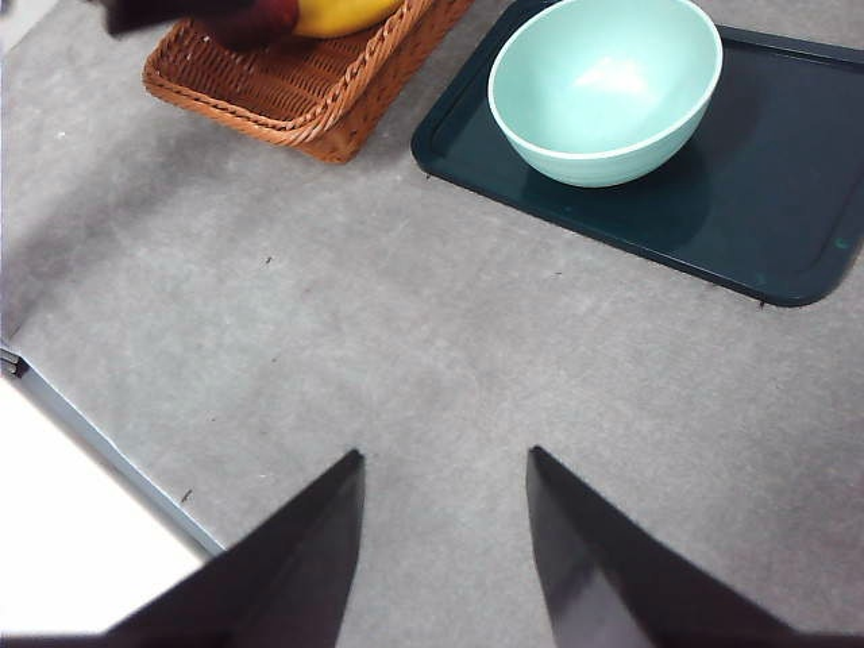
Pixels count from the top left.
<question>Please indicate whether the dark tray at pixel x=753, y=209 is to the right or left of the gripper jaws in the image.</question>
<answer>right</answer>
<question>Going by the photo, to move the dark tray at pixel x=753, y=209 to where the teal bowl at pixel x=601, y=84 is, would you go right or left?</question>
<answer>left</answer>
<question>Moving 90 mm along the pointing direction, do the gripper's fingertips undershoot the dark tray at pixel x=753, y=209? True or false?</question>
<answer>true</answer>
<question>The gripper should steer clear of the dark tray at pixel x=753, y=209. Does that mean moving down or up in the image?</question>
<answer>down</answer>
